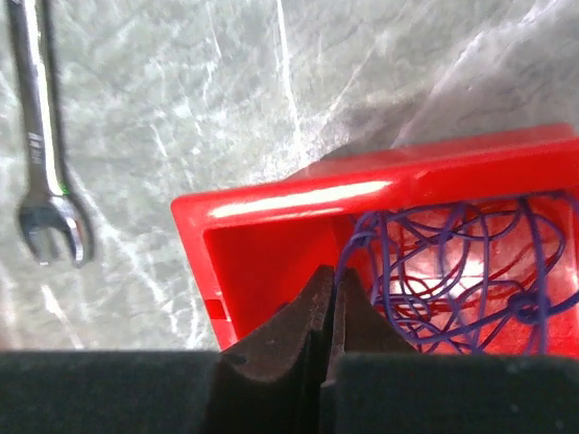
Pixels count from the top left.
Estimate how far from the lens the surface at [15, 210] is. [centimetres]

Close to 30.0 centimetres.

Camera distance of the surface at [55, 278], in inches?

Its depth is about 12.1 inches.

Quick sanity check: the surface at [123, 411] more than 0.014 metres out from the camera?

yes

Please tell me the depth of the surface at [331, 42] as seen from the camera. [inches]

6.9 inches from the camera.

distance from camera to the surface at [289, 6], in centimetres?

Depth: 17.8 centimetres.

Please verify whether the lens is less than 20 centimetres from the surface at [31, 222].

no

